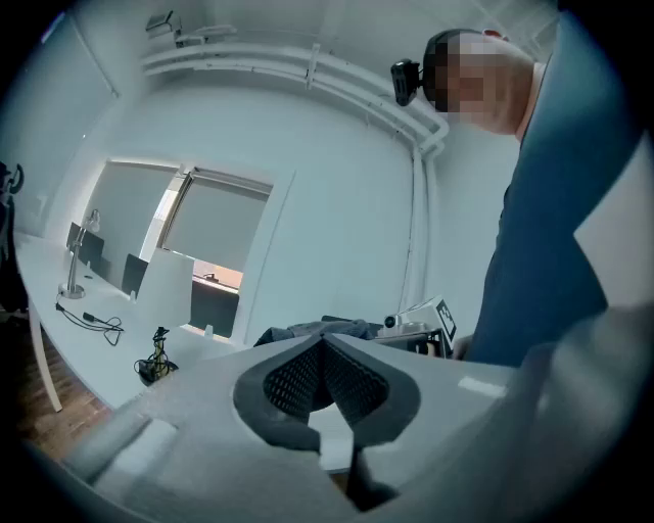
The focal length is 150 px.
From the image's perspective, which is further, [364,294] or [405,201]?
[405,201]

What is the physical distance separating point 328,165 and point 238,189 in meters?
0.69

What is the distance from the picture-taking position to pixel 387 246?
42.62 inches

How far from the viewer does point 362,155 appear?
1143mm

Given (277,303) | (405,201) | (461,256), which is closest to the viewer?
(277,303)

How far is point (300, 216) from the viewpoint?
936 millimetres

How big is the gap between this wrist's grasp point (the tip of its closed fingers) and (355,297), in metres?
0.89

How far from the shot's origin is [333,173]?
104.1 centimetres

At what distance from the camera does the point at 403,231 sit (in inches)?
45.09

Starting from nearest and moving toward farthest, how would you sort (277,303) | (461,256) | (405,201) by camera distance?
1. (277,303)
2. (461,256)
3. (405,201)

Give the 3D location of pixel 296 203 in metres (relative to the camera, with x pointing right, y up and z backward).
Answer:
(-0.184, 0.355, -0.939)

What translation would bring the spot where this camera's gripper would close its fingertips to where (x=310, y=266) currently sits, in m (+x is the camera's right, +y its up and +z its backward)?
(-0.102, 0.013, -0.804)

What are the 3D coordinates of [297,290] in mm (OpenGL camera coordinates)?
(-163, -182, -879)

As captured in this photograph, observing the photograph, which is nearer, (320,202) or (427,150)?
(320,202)

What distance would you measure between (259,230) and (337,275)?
548mm

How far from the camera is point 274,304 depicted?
83.3 centimetres

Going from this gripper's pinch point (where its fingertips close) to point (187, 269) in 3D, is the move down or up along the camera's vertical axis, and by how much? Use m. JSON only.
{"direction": "up", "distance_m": 0.029}

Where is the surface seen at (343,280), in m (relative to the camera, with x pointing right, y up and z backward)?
(0.113, -0.132, -0.959)

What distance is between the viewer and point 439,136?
110.0 cm

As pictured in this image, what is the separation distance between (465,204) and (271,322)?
169.0 cm

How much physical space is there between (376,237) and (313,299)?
61.5cm

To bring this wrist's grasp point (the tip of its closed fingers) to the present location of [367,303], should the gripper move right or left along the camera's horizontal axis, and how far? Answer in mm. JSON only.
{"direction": "right", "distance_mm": 267}

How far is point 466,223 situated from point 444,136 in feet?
3.20

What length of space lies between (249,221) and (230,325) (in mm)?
687

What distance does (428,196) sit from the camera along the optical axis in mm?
1288

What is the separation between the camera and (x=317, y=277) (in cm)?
91.7
